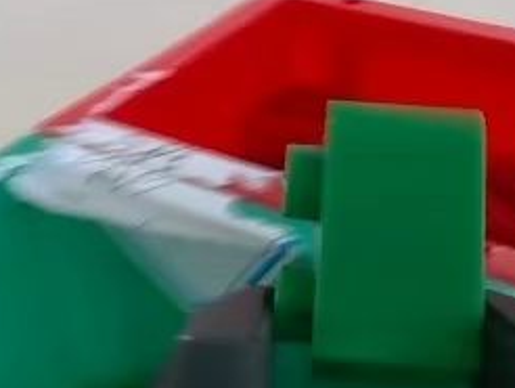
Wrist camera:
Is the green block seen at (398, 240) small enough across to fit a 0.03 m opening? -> Yes
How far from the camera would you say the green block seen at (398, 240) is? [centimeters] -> 9.4 cm
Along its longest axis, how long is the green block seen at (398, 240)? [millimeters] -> 31 mm
